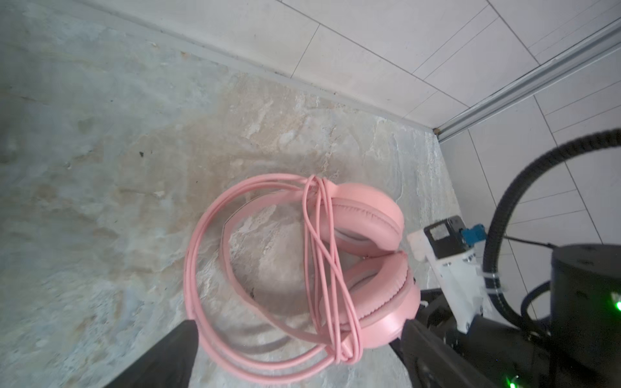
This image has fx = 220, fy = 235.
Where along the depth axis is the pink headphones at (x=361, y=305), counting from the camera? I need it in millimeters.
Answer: 189 mm.
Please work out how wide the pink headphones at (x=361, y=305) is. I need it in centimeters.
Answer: 21.3 cm.
